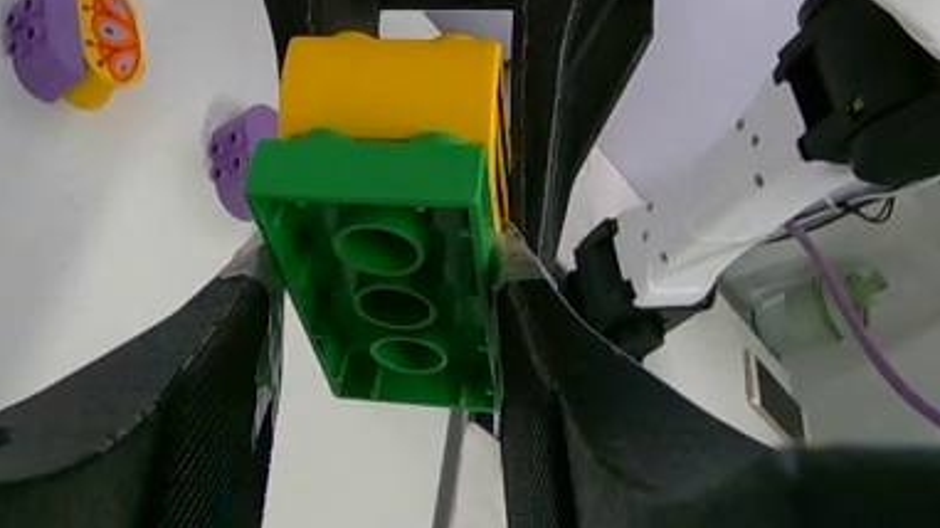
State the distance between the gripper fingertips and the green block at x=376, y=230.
12 mm
